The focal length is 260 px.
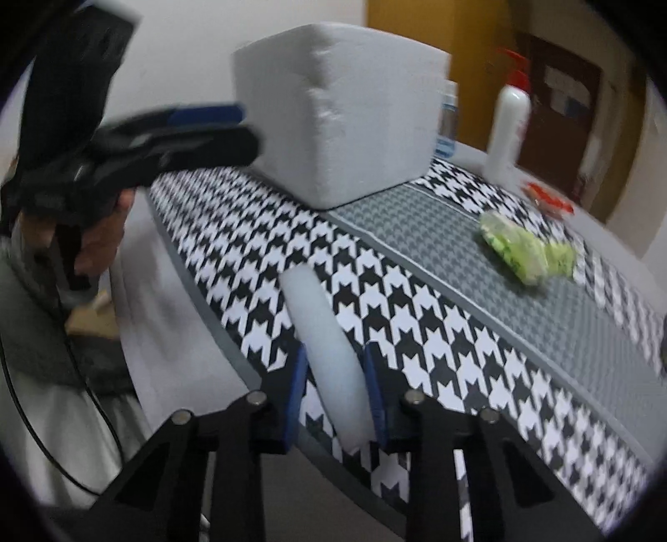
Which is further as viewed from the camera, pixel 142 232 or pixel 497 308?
pixel 142 232

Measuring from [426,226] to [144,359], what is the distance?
0.780ft

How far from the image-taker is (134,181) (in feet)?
0.204

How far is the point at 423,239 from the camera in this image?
0.645 feet

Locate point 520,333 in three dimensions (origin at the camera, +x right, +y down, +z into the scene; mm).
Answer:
(124, 33, 135)

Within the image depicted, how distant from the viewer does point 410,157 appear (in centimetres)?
24.1

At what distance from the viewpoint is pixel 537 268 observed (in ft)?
0.454

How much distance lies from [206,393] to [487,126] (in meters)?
2.495

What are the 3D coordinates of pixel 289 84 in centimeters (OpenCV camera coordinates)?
(-3.4, -15.4, 15.1)

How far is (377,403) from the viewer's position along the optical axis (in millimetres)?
80

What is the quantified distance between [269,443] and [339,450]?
0.051m

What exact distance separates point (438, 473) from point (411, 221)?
200 millimetres

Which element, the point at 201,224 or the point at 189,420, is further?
the point at 201,224

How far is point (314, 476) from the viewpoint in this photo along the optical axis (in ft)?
0.293

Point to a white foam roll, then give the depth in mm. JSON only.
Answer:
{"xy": [321, 317], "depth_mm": 135}

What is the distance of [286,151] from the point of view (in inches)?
8.08

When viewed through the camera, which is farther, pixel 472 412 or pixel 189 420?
pixel 472 412

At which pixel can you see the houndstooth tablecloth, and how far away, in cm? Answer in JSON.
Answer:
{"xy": [259, 250], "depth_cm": 18.7}

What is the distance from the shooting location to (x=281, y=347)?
134mm
